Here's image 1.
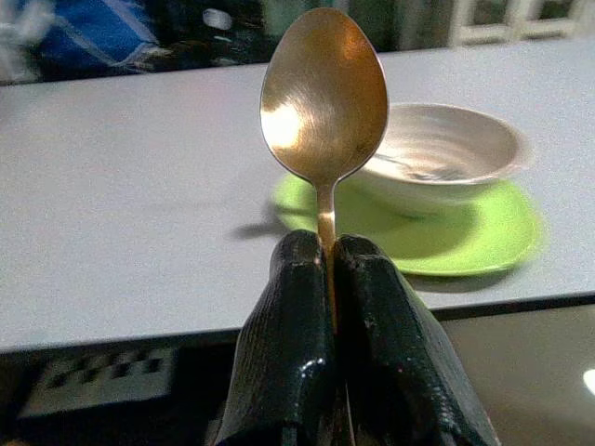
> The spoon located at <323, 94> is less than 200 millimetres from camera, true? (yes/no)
Yes.
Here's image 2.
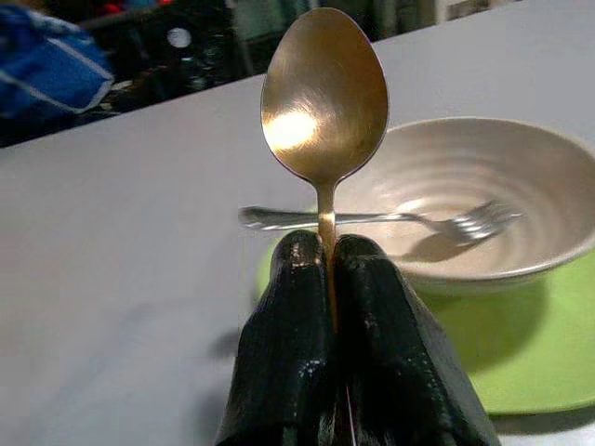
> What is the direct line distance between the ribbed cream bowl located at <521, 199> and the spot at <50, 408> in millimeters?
300 millimetres.
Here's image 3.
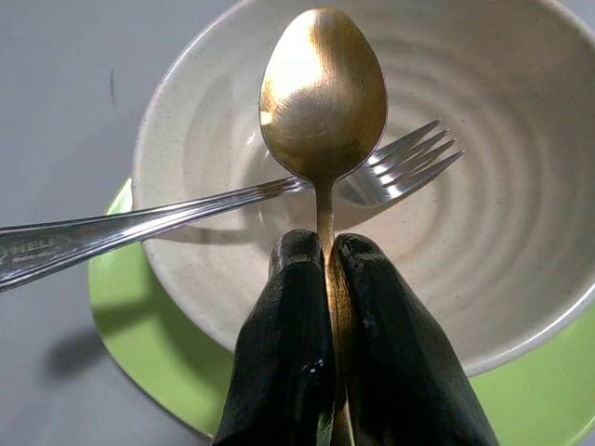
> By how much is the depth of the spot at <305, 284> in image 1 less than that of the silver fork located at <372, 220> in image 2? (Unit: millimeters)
160 millimetres.
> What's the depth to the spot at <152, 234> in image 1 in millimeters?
324 millimetres.
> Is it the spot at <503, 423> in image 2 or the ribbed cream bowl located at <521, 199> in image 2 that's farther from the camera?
The ribbed cream bowl located at <521, 199> in image 2.
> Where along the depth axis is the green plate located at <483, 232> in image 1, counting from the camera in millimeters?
294 millimetres.
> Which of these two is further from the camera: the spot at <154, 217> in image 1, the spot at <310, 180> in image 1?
The spot at <154, 217> in image 1.
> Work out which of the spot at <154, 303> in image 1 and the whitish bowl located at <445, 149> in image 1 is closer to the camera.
The spot at <154, 303> in image 1.
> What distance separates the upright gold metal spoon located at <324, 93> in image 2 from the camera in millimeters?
126 millimetres.
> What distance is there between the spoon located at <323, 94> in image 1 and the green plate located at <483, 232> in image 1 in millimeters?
222 millimetres.
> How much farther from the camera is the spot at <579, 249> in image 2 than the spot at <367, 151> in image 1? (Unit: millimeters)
23 millimetres.
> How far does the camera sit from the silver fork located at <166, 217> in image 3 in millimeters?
125 millimetres.
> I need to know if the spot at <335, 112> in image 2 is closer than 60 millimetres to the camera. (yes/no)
No.
